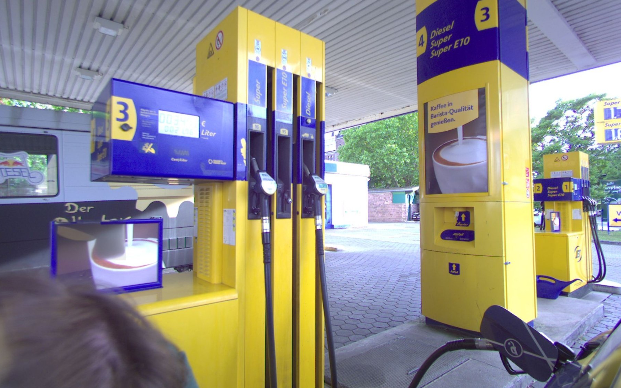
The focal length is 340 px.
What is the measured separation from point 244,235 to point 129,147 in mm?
16999

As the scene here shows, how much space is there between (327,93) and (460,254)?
34.0ft

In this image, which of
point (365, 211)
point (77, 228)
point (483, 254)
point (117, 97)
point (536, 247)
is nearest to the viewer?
point (117, 97)

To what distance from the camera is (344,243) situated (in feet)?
45.1

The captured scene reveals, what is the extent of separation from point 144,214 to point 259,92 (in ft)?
12.5

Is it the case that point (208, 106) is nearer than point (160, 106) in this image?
No

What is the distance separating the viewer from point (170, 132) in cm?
148

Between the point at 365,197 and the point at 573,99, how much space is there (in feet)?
49.2

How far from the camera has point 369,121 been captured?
1316cm

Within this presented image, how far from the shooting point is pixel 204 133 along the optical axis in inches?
52.0

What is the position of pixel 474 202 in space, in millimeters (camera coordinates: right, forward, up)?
(1607, 3402, -80)

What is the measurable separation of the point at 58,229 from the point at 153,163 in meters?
4.08

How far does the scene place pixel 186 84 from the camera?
4.31ft

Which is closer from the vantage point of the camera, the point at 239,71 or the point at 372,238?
the point at 239,71

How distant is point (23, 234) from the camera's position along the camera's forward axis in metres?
4.04

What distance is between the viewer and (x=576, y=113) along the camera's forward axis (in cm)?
2404

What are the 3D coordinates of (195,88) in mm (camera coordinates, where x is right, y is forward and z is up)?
(-446, 1310, 392)

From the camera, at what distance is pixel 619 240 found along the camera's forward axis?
51.1ft

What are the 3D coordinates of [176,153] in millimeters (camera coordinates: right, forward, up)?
(-484, 1226, 139)

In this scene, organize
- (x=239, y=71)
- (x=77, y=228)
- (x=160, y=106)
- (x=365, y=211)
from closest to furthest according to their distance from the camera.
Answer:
(x=160, y=106) → (x=239, y=71) → (x=77, y=228) → (x=365, y=211)

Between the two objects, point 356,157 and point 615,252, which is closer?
point 615,252

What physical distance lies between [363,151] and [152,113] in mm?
39151

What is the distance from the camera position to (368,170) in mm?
25813
